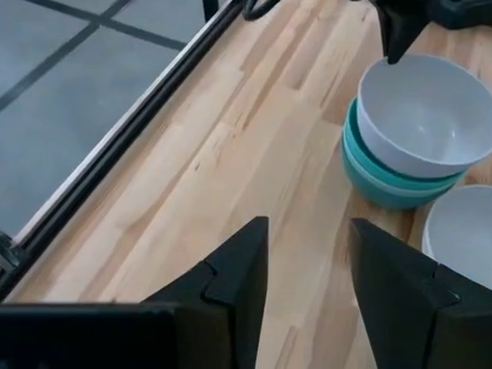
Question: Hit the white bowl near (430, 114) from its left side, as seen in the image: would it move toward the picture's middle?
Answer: no

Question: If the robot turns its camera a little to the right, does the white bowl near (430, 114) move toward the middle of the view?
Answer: yes

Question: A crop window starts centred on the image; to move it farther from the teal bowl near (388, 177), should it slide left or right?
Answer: left

